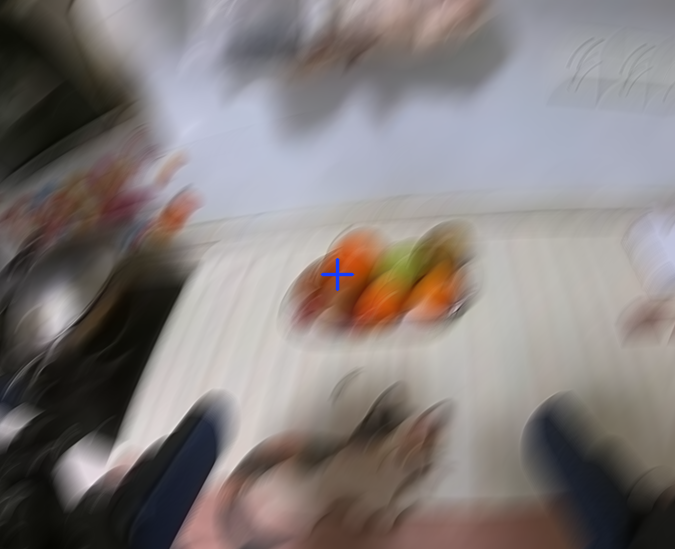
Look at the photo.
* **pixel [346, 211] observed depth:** 698 mm
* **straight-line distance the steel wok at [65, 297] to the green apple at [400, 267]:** 556 mm
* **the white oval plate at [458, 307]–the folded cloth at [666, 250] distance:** 387 mm
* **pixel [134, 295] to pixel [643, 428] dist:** 832 mm
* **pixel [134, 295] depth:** 661 mm
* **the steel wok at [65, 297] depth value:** 549 mm
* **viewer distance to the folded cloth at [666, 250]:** 468 mm
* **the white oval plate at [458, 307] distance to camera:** 507 mm
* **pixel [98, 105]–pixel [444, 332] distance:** 639 mm
